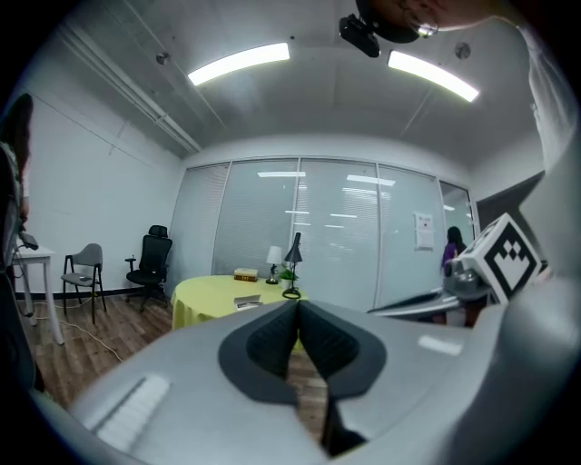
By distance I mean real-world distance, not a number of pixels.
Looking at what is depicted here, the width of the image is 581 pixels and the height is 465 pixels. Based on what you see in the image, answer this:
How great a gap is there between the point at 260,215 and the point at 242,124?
192.5 cm

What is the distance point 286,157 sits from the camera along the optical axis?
6.041 ft

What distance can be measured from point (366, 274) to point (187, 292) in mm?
1711

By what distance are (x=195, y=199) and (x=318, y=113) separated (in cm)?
258.4

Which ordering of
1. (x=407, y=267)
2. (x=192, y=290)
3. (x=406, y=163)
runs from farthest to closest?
1. (x=406, y=163)
2. (x=407, y=267)
3. (x=192, y=290)

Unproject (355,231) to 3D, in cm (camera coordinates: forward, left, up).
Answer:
(156.3, -75.5, 1.0)

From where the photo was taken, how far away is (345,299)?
4.744ft

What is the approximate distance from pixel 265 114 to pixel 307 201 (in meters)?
1.967

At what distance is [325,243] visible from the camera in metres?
1.589

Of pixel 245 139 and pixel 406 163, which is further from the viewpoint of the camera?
pixel 245 139

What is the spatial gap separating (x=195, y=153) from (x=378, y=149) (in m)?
3.303

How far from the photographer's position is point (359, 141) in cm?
174.8

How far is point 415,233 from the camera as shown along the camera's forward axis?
1.444 meters

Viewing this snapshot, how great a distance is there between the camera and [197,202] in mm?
1981

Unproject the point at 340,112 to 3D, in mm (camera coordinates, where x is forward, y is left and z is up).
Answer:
(1870, -844, 2107)

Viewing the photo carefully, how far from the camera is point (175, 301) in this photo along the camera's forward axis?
586mm

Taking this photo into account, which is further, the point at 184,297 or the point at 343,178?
the point at 343,178

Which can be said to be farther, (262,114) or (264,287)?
(262,114)

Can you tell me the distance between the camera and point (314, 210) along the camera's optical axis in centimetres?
167.6

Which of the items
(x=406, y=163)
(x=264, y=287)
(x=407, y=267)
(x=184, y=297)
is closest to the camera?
(x=184, y=297)

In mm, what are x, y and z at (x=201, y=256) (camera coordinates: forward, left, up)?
(1804, 1351, -367)

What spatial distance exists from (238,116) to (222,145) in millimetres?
790

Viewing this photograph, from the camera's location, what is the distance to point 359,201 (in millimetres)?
1615
